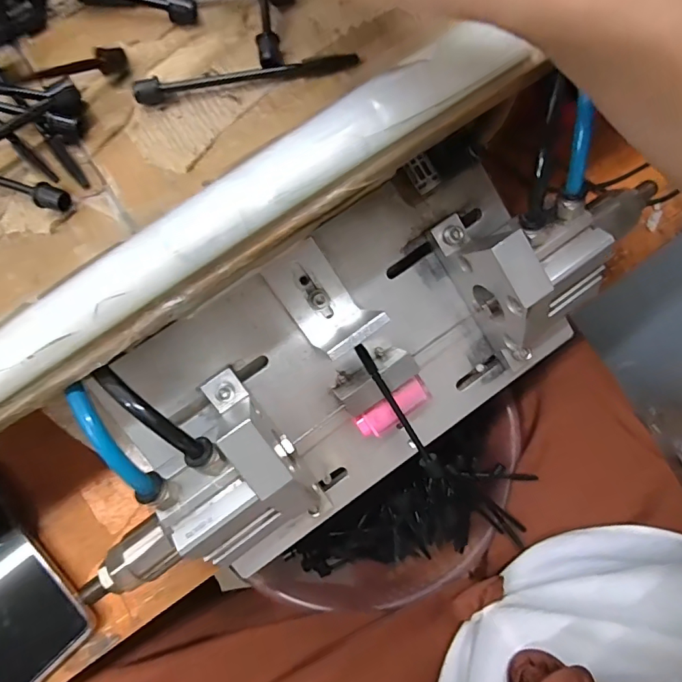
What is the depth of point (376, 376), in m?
0.275
